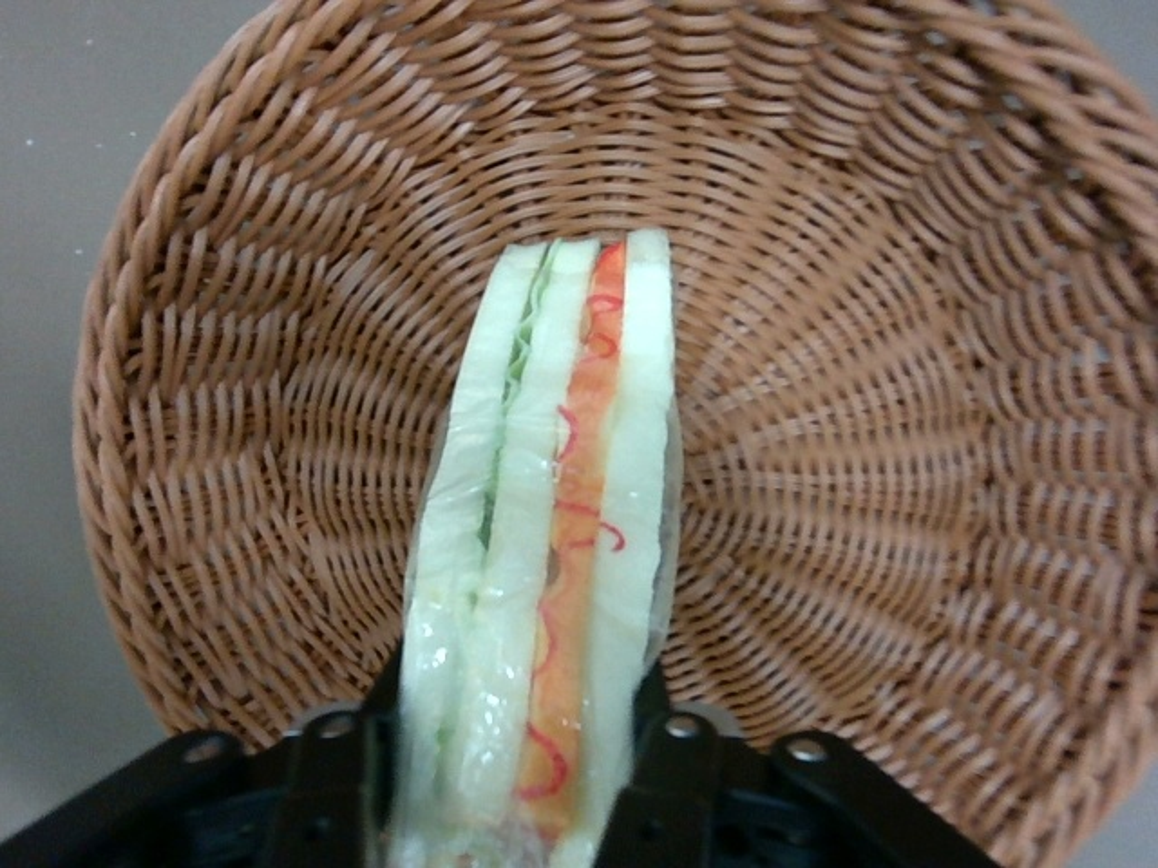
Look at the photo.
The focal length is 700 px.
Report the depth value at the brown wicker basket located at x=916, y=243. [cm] 19.8
